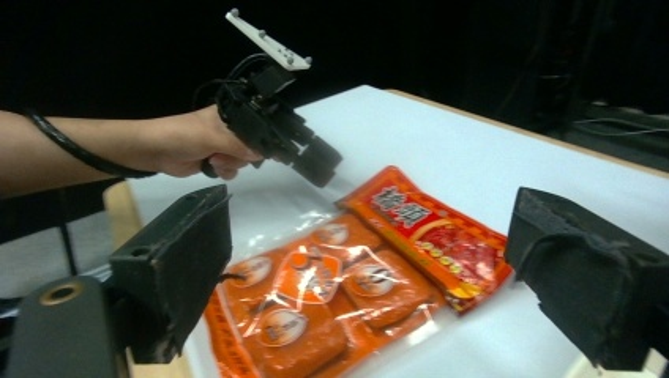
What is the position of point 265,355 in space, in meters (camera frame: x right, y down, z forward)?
(-0.050, 0.124, 0.255)

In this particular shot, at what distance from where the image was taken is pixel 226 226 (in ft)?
0.305

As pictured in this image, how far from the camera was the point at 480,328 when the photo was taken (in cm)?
25.8

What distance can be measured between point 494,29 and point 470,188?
49.90 inches

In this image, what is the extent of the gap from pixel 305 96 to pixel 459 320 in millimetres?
1284

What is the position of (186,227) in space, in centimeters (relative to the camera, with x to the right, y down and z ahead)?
(-3.2, 0.8, 7.4)

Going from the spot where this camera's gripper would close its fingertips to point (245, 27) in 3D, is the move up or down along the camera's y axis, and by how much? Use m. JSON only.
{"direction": "up", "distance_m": 0.150}

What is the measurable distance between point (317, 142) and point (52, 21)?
39.39 inches

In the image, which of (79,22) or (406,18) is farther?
(406,18)

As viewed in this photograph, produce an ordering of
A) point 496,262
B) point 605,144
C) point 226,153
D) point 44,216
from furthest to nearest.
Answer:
1. point 605,144
2. point 44,216
3. point 226,153
4. point 496,262

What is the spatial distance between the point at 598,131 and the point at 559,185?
1.706 metres

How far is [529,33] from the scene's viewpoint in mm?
1326

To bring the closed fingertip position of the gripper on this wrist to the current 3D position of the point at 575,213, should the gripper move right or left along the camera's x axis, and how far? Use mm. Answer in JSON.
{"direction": "right", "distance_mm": 45}

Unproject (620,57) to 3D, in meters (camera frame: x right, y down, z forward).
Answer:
(1.494, -0.688, 1.764)

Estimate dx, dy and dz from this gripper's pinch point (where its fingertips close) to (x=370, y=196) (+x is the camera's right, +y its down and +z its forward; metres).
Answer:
(0.032, -0.001, 0.272)

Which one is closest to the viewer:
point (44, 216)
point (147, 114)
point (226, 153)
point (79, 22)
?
point (226, 153)

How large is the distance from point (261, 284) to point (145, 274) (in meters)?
0.260

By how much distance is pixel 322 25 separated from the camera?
1.340 m

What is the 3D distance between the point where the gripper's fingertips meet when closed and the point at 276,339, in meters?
0.193

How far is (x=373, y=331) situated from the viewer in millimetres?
262

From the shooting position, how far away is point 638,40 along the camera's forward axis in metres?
1.681

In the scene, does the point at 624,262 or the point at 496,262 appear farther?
the point at 496,262

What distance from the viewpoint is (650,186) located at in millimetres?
371

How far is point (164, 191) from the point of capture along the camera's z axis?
47.2 centimetres

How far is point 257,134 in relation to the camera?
331 mm

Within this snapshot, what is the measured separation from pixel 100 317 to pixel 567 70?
6.616ft

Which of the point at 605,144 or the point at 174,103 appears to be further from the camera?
the point at 605,144
